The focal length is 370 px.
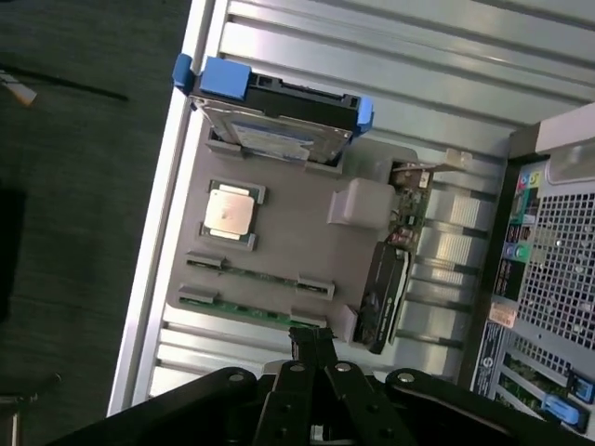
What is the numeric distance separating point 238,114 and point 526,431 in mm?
210

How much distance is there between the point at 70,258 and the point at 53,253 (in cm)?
5.8

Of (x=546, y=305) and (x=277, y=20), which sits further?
(x=277, y=20)

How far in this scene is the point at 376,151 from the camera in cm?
37.0

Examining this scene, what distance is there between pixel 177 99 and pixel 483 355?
1.329ft

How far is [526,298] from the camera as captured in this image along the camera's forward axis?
317 millimetres

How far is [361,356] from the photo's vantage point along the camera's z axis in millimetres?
380

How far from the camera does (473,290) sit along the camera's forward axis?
379 mm

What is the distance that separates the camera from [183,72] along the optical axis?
20.6 cm

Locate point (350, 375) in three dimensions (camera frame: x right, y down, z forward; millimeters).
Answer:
(15, 42, 102)

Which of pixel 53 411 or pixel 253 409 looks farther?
pixel 53 411

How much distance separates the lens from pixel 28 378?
119.6 cm

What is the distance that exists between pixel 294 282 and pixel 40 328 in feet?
3.997

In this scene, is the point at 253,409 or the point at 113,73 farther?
the point at 113,73

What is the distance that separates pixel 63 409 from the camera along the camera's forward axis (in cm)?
120.0

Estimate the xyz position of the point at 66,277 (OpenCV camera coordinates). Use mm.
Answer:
(-758, 165, 1194)

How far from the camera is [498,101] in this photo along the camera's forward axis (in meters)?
0.379

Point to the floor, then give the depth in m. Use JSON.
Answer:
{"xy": [74, 232], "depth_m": 1.194}
